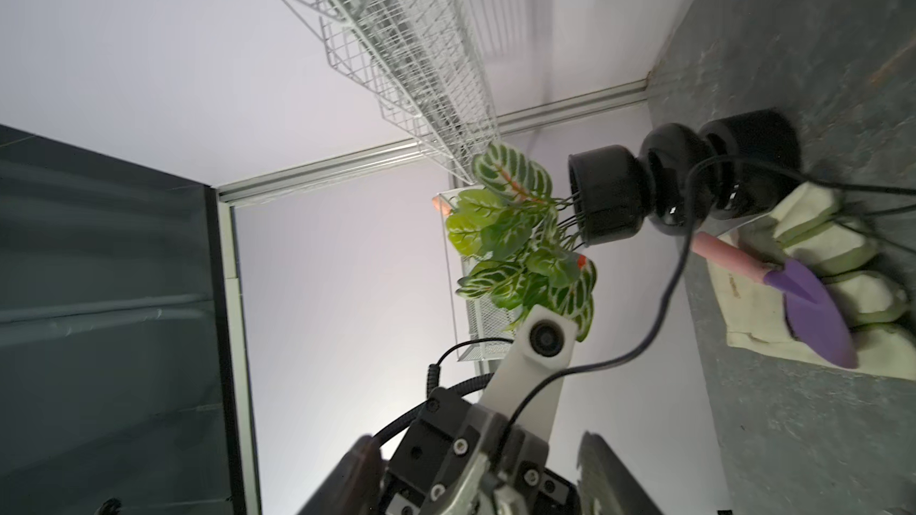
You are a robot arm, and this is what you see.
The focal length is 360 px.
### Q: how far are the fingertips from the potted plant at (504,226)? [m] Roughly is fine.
0.23

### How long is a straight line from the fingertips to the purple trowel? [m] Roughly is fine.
0.35

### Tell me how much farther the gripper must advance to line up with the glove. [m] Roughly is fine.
0.22

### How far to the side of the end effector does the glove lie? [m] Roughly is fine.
right 0.27

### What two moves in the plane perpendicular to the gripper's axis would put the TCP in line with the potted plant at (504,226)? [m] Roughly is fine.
right 0.02, then down 0.03

